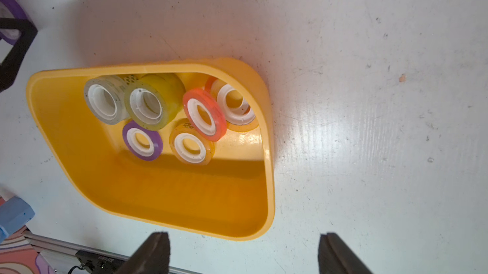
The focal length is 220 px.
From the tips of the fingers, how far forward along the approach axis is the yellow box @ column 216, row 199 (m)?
The yellow box @ column 216, row 199 is 0.129 meters ahead.
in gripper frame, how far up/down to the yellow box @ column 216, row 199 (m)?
The TCP, moving up or down in the gripper's own frame to center on the yellow box @ column 216, row 199, needs to go 0.102 meters down.
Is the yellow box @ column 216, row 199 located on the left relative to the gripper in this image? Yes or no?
yes
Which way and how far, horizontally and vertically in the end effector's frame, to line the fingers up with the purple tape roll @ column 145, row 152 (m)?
Move the gripper 0.139 meters to the left and 0.076 meters down.
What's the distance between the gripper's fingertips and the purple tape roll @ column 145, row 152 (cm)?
Looks like 23.9 centimeters.
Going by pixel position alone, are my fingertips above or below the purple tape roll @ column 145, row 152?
The fingertips appear below the purple tape roll @ column 145, row 152 in the picture.
